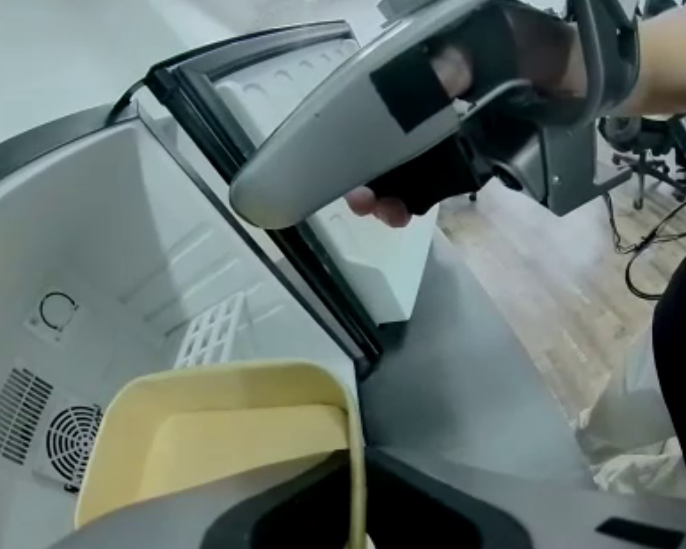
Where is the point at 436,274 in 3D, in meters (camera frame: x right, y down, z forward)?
(0.199, -0.003, 0.558)

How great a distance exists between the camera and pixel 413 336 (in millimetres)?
469

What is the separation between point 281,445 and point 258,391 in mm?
33

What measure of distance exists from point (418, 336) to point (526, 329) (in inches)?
37.26

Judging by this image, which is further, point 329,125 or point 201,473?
point 201,473

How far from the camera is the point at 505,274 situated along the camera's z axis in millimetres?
1350

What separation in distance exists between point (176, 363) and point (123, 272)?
0.127 m

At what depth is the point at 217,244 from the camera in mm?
269

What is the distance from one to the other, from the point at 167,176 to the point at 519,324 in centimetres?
136.5

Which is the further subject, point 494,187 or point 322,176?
point 494,187

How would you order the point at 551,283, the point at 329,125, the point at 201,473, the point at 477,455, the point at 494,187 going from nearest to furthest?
1. the point at 329,125
2. the point at 201,473
3. the point at 477,455
4. the point at 551,283
5. the point at 494,187

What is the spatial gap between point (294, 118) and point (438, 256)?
56.7cm

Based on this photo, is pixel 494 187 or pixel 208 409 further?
pixel 494 187

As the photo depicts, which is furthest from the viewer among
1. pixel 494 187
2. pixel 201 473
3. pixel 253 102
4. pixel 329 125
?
pixel 494 187

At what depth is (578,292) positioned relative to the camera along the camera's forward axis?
106.2 cm

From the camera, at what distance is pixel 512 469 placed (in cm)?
24.5

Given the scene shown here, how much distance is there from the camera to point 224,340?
0.249 m

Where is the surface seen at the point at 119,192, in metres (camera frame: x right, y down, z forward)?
(-0.211, -0.086, 0.216)

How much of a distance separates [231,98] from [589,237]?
182.4 centimetres

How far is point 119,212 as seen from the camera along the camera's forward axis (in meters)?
0.227

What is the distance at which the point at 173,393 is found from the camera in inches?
5.64

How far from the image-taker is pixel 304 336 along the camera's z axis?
368 mm

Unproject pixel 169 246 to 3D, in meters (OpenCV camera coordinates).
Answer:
(-0.182, -0.035, 0.260)
